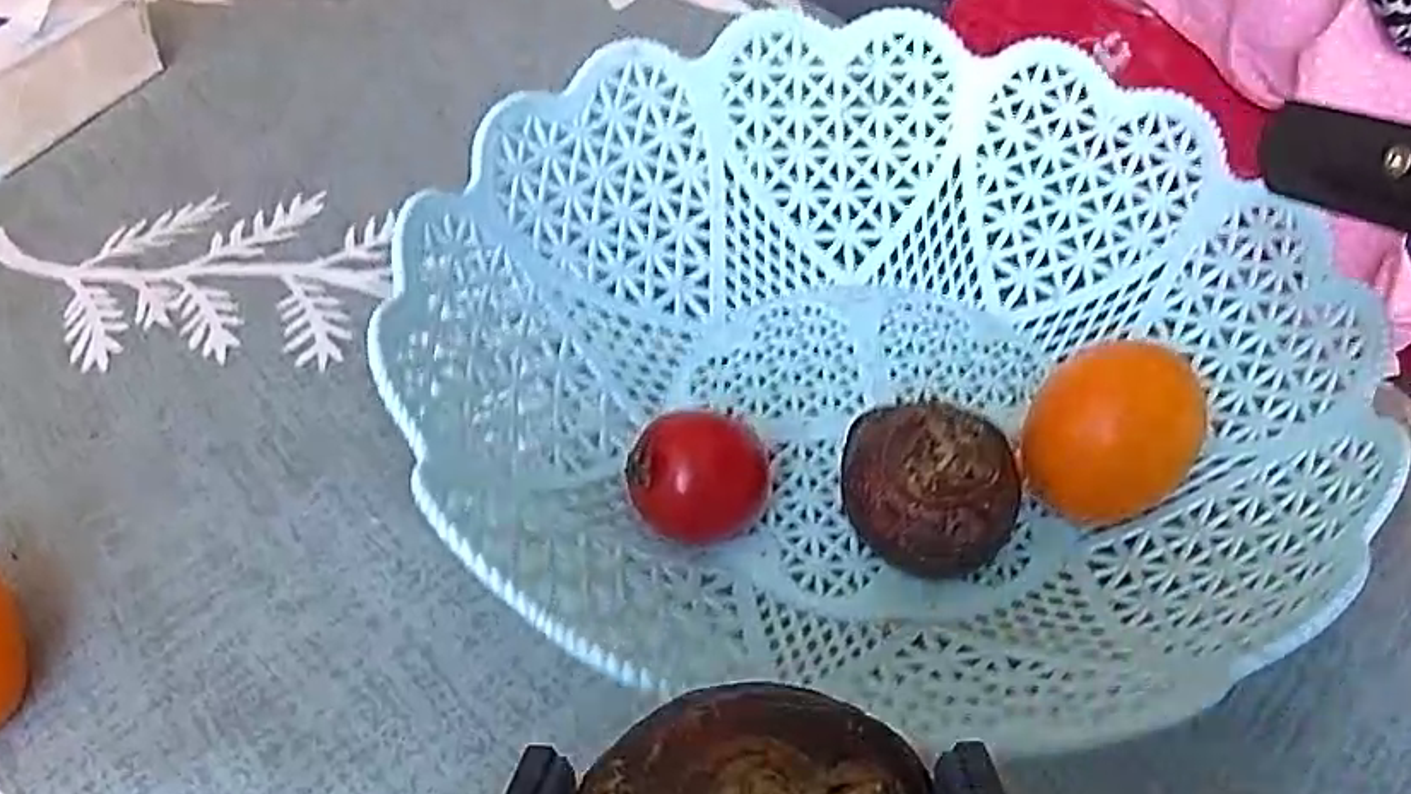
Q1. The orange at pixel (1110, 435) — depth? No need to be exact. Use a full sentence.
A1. The orange at pixel (1110, 435) has a depth from the camera of 21 cm.

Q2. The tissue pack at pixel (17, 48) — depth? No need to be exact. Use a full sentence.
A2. The tissue pack at pixel (17, 48) has a depth from the camera of 30 cm.

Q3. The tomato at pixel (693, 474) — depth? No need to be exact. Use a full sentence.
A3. The tomato at pixel (693, 474) has a depth from the camera of 21 cm.

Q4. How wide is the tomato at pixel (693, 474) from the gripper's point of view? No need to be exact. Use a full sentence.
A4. The real width of the tomato at pixel (693, 474) is roughly 3 cm.

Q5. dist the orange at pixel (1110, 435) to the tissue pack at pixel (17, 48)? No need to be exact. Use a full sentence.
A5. The direct distance between the orange at pixel (1110, 435) and the tissue pack at pixel (17, 48) works out to 39 cm.

